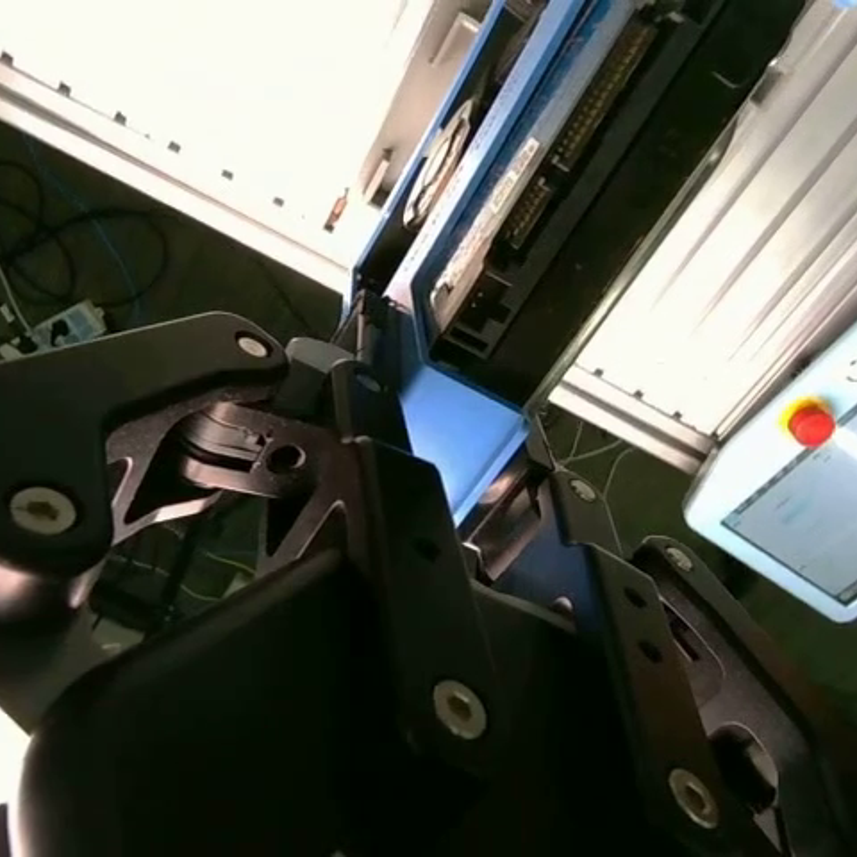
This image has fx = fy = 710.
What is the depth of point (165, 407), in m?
0.092
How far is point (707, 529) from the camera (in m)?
0.585
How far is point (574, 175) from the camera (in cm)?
11.5
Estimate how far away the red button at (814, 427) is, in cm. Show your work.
Real size ≈ 3.1 cm
Opposite edges: (796, 410), (827, 440)
Size in the image = √((827 − 796)² + (440 − 410)²) = 43 px
Depth = focal length × real size / size in the image = 710 × 3.1 / 43 = 51.2 cm
